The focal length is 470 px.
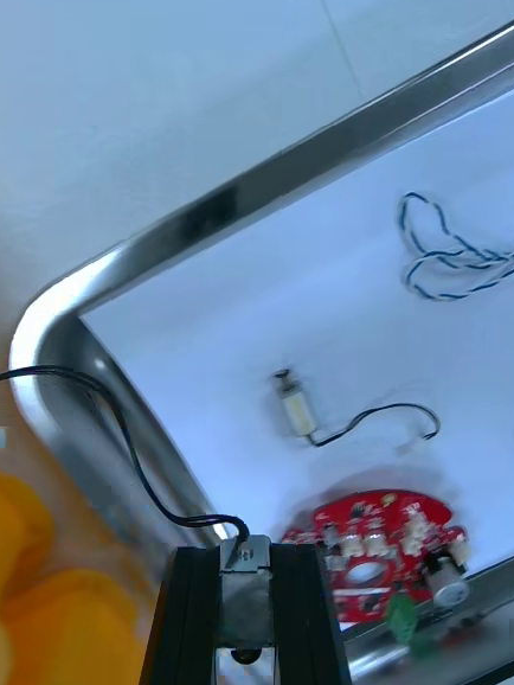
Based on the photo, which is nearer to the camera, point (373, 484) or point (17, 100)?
point (17, 100)

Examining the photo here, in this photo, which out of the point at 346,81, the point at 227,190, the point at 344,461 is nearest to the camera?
the point at 227,190

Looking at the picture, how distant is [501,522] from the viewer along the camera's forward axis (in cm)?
23.1

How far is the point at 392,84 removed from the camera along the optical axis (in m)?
0.172

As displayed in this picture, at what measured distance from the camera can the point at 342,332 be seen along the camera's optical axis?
0.636 feet

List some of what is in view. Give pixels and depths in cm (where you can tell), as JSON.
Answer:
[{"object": "metal tray", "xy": [274, 174], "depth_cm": 14.7}, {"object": "black cable", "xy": [135, 458]}, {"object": "red circuit board", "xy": [374, 544], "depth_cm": 20.7}]

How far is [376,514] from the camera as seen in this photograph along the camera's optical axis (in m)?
0.204

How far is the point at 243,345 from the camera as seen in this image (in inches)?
7.52

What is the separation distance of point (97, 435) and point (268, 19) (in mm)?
163

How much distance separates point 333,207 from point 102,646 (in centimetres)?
19.8

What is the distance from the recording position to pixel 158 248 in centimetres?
15.1

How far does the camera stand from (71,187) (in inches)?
6.75

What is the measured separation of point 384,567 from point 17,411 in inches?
7.19

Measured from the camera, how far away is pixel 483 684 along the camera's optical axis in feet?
0.716

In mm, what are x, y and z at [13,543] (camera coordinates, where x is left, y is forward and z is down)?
(97, 182, 80)

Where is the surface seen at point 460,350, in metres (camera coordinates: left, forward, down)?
(-0.088, 0.202, 0.003)

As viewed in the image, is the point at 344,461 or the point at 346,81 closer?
the point at 346,81

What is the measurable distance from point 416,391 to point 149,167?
0.144 meters
